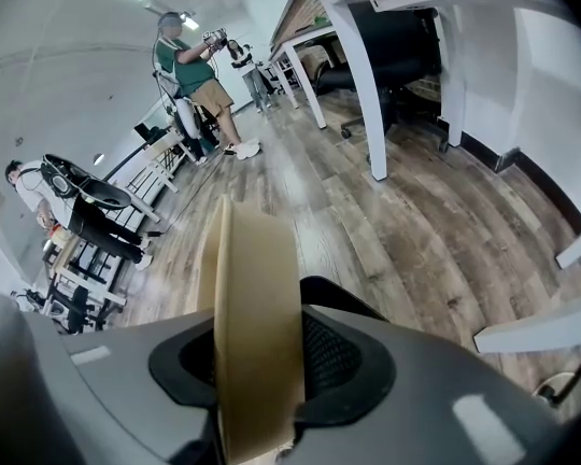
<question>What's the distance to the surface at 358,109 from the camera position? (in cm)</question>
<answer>120.6</answer>
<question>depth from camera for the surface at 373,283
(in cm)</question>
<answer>50.9</answer>
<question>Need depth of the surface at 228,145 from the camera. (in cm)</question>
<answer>201.8</answer>
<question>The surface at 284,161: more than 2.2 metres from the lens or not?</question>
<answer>no</answer>
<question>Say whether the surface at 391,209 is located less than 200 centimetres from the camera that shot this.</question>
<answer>yes</answer>
